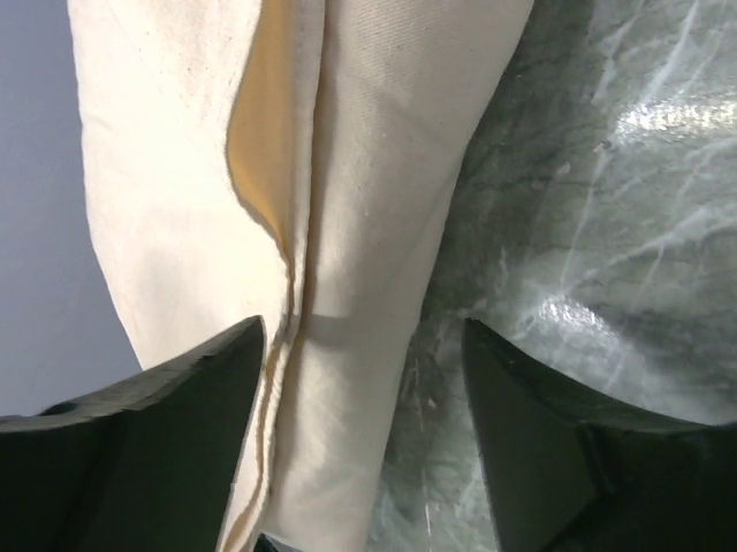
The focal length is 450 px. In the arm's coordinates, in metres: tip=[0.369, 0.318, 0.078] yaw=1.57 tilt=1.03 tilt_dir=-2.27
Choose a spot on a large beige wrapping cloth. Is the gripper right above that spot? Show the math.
Large beige wrapping cloth: pixel (274, 143)
Going straight down, the gripper lands at: (364, 329)
Gap right in the image ≈ -0.002 m
Gap up in the image ≈ 0.060 m
Image right, in the arm's axes = (cos(yaw), sin(yaw)) = (cos(1.57), sin(1.57)) = (0.001, 1.000)
Image up, in the arm's axes = (-sin(yaw), cos(yaw)) = (-1.000, 0.001)
Move = gap right × image right + gap up × image up = -0.002 × (0.001, 1.000) + 0.060 × (-1.000, 0.001) = (-0.060, -0.002) m
New position = tip + move = (0.369, 0.318) + (-0.060, -0.002) = (0.309, 0.316) m
Distance to move = √((-0.060)² + (-0.002)²) = 0.060 m
Lined up (within 0.02 m)? 0.060 ≥ 0.02, so no
